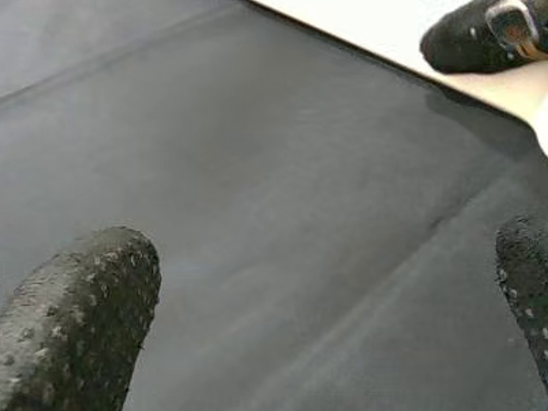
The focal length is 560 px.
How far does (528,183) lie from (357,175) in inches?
2.52

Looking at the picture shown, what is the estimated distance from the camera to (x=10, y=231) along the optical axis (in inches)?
8.49

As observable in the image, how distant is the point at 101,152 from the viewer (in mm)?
249

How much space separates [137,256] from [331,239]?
11.6 cm

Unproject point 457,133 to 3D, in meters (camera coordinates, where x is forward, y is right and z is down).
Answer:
(0.232, 0.077, -0.031)

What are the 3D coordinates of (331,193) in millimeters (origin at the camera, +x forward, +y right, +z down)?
(215, 22, -5)

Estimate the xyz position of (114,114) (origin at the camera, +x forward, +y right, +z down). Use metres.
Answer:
(0.271, -0.077, -0.044)

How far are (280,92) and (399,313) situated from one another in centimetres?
13.6

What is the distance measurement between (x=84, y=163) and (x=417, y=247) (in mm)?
145

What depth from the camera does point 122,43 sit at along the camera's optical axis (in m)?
0.326

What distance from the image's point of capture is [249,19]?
1.076 feet

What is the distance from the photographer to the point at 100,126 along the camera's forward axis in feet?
0.866

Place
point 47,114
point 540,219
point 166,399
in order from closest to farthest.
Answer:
1. point 540,219
2. point 166,399
3. point 47,114

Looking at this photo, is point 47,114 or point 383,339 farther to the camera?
point 47,114

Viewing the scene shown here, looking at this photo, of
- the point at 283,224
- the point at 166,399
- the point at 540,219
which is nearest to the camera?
the point at 540,219

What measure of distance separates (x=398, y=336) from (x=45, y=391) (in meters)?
0.122

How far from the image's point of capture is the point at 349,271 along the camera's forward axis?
0.186 meters

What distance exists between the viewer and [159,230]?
0.210 meters

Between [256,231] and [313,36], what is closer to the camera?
[256,231]

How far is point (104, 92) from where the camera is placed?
0.287m

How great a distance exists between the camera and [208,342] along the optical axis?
172 millimetres

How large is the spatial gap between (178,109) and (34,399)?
0.716 feet
